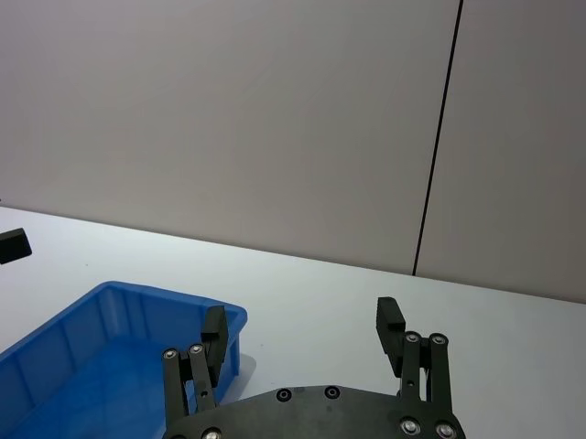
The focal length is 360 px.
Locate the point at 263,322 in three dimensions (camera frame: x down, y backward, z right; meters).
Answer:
(0.131, -0.461, -0.036)

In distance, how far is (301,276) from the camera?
1.830ft

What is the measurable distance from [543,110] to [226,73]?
429 mm

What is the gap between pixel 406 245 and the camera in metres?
0.558

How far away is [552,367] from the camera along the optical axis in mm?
400

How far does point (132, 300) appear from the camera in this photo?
0.401 m

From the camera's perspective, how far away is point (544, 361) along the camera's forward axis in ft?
1.334

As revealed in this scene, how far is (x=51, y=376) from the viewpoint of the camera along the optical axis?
34.6 centimetres

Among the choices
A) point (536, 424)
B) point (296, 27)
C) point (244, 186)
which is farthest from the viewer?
point (244, 186)

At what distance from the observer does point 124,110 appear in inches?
24.03

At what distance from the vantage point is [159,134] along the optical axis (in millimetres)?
610

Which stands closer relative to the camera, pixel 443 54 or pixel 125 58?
pixel 443 54

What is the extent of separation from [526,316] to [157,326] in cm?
47.1

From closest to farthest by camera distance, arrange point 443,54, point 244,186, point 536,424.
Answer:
point 536,424, point 443,54, point 244,186

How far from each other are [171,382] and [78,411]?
289mm

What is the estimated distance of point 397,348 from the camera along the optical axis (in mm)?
145

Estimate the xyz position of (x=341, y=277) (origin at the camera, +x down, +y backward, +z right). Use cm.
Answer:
(8.9, -55.6, 7.6)

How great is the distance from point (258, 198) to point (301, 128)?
0.458 feet

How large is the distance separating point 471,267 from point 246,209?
36.7 cm

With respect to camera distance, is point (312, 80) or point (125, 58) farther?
point (125, 58)

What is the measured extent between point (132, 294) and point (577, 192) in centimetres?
55.9

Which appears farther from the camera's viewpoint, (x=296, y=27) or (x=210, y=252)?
(x=210, y=252)

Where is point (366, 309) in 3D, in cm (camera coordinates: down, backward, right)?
(12.1, -48.7, 10.2)
